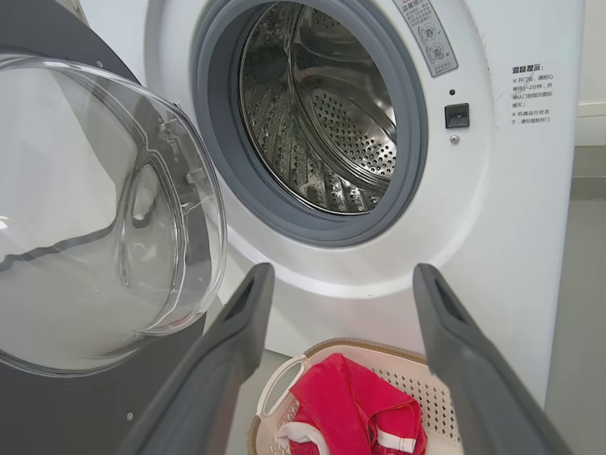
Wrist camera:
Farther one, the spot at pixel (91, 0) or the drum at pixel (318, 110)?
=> drum at pixel (318, 110)
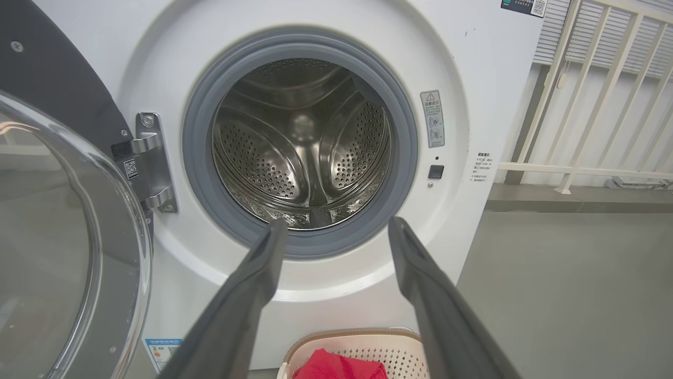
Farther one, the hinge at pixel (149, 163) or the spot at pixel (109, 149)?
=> hinge at pixel (149, 163)
